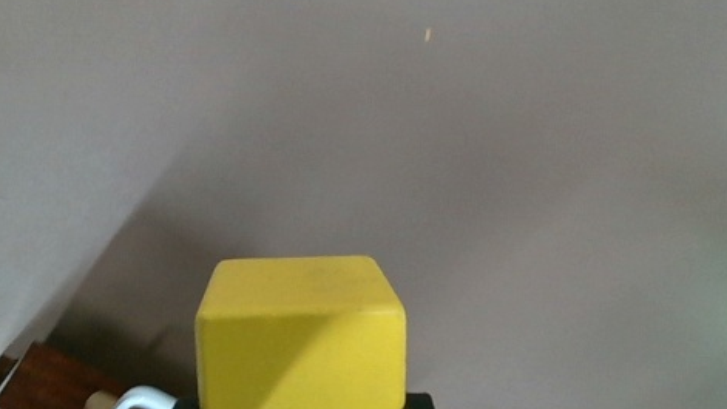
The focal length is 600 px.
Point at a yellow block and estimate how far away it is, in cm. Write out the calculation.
Location: (300, 337)
Endpoints: (199, 382), (404, 375)
Apparent size = sqrt((404 - 199)^2 + (382 - 375)^2) = 205 px
Physical size ≈ 4.8 cm
Distance = focal length * physical size / apparent size = 600 * 4.8 / 205 = 14.0 cm
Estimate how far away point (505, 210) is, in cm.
57.3
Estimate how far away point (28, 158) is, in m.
0.523
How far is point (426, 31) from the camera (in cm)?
49.4
